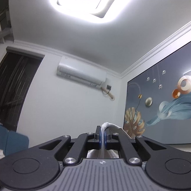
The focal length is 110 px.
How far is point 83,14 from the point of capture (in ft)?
3.723

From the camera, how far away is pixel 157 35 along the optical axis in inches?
45.05

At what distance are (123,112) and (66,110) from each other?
2.955 ft

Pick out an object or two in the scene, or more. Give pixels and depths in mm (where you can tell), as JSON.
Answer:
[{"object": "wall painting", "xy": [173, 106], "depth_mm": 852}, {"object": "air conditioner", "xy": [81, 74], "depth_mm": 1762}, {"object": "ceiling light", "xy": [80, 8]}]

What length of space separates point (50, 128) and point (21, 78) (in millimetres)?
1090

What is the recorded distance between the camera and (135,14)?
98.1 cm

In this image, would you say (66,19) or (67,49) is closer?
(66,19)

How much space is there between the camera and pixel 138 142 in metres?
0.081

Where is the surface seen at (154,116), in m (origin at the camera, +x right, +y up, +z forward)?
(0.641, -0.224, 1.044)

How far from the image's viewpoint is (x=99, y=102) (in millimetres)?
1900

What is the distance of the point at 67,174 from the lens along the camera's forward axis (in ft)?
0.157

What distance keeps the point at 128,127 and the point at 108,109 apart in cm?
57.5

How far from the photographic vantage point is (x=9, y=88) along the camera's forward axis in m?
1.539

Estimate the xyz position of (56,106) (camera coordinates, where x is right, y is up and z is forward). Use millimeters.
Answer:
(-609, -165, 1645)

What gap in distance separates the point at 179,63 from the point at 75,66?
1494 millimetres

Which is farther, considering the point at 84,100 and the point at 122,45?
the point at 84,100

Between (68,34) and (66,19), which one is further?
(68,34)

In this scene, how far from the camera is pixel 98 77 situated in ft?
5.993
